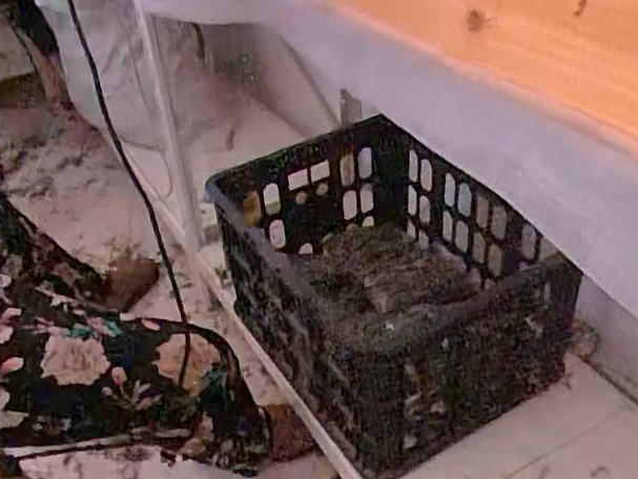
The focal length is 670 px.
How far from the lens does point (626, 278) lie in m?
0.92

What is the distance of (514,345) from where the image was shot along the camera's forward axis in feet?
3.12

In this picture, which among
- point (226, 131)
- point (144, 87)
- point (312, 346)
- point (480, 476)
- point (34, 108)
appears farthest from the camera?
point (34, 108)

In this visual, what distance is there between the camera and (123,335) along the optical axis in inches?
26.80

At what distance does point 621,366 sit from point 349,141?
53.2 centimetres

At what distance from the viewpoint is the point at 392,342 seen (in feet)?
3.04

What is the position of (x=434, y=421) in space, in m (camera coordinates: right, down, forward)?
(0.159, 0.251, 0.925)

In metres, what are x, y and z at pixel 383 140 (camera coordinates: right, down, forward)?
(0.103, -0.160, 1.086)

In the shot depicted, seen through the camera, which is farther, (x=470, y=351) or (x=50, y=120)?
(x=50, y=120)

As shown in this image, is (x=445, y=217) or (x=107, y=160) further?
(x=107, y=160)

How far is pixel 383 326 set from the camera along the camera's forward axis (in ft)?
3.10

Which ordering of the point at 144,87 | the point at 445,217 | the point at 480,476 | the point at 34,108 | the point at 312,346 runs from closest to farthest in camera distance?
the point at 480,476, the point at 312,346, the point at 445,217, the point at 144,87, the point at 34,108

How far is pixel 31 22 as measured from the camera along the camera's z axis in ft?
4.84

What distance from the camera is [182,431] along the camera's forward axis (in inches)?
27.25

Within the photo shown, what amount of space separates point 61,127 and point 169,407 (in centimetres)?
124.6

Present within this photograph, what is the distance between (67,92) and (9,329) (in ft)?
3.56

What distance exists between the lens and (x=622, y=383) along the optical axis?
994 mm

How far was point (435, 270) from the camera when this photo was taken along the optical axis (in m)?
1.08

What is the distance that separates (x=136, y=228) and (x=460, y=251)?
950 millimetres

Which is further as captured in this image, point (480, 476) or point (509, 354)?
point (509, 354)

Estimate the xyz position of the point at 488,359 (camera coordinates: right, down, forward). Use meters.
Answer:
(0.241, 0.171, 0.959)

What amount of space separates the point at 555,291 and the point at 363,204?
1.373ft

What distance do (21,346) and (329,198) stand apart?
677 mm
